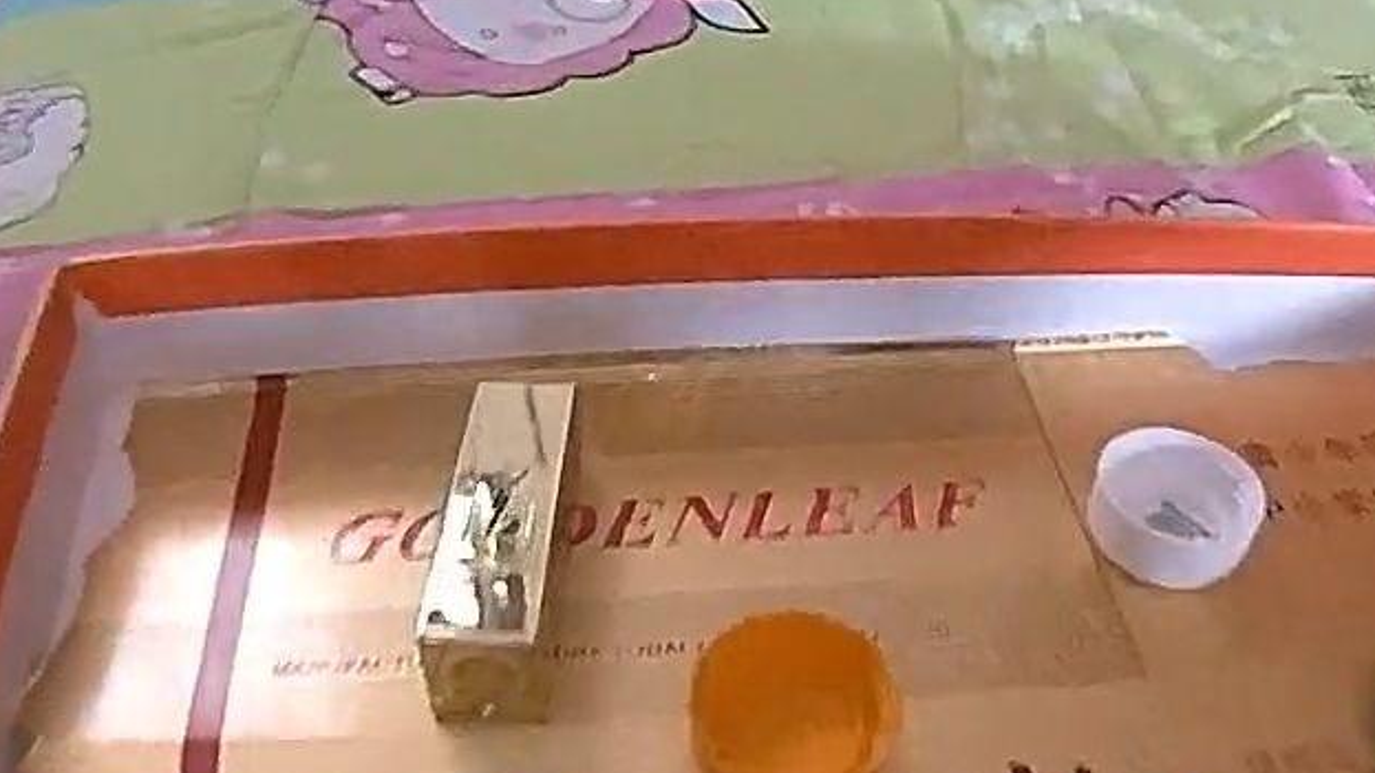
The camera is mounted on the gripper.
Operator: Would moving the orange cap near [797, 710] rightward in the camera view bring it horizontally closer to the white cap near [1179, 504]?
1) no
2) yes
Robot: 2
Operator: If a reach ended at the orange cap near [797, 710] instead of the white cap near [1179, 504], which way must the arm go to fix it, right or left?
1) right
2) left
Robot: 1
